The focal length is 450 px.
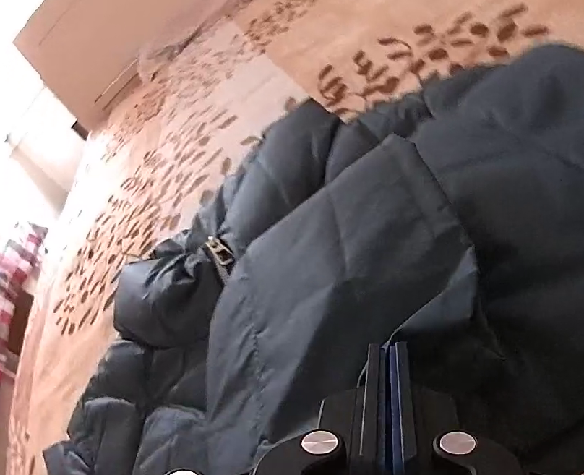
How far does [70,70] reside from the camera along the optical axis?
165.1 cm

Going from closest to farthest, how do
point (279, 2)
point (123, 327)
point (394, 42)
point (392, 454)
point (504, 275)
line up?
point (392, 454)
point (504, 275)
point (123, 327)
point (394, 42)
point (279, 2)

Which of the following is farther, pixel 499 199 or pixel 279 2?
pixel 279 2

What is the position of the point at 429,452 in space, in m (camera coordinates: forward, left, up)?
(0.075, -0.025, -0.042)

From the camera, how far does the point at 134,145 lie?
0.94 metres

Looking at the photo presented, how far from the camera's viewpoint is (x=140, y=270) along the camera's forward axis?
38.3 centimetres

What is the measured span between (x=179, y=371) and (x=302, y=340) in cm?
17.1

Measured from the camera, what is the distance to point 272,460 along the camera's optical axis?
0.07m

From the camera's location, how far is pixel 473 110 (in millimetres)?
230

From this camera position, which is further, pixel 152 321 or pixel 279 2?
pixel 279 2

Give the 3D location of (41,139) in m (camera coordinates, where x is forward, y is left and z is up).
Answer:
(3.198, 2.130, 0.806)

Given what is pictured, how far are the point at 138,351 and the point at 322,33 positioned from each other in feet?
1.63

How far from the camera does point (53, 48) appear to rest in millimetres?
1585

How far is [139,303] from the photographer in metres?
0.35

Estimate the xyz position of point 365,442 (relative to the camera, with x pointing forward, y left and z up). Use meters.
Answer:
(0.081, -0.013, -0.041)

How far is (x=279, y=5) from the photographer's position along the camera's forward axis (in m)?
0.93

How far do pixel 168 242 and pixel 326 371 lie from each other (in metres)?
0.30

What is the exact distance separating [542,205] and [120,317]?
336 millimetres

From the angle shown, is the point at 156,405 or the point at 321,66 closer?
the point at 156,405

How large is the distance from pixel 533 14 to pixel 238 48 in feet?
2.19

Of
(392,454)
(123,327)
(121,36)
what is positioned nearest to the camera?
(392,454)

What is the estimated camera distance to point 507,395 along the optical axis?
0.14 m

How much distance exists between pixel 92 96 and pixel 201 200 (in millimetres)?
1569
